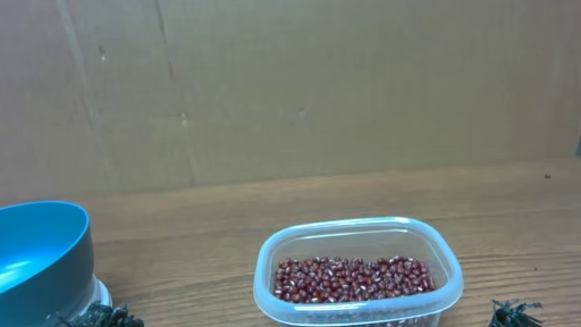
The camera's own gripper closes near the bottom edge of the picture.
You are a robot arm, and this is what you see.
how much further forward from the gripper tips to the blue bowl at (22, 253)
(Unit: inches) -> 9
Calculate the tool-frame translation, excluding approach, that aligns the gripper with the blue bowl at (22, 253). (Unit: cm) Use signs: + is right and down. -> [-29, 14]
